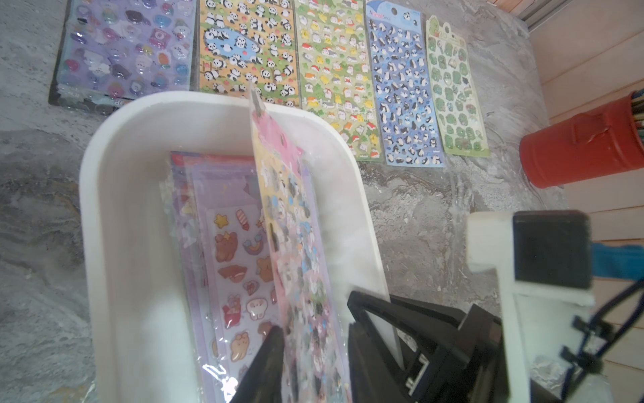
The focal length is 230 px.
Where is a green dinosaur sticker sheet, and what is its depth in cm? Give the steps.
Position in the image: (459, 114)
Edges: (438, 19), (468, 155)
Apparent span = √((468 - 438)² + (155 - 19)²) = 139 px
True span ≈ 20.8 cm
Distance from the camera = focal length · true span / apparent span = 230 · 20.8 / 139 = 34.4 cm
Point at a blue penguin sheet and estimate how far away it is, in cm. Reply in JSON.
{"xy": [401, 76], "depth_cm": 29.6}
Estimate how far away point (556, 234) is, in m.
0.09
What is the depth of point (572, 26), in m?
0.42
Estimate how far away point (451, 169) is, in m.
0.30
